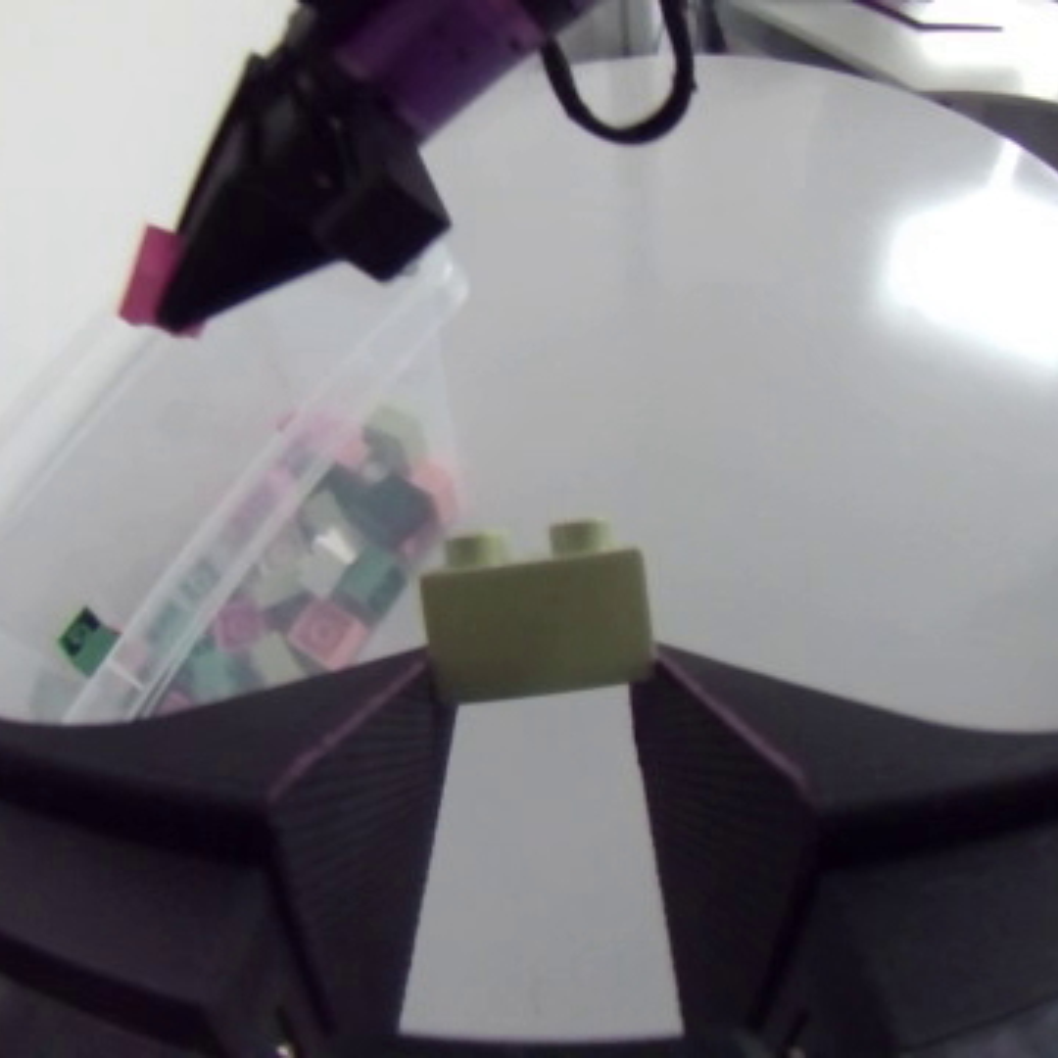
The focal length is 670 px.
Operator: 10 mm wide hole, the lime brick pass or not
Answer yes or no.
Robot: No.
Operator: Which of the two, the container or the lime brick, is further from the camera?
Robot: The container.
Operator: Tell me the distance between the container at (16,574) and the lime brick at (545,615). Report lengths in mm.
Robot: Around 322 mm.
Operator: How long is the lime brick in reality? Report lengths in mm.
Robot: Around 33 mm.
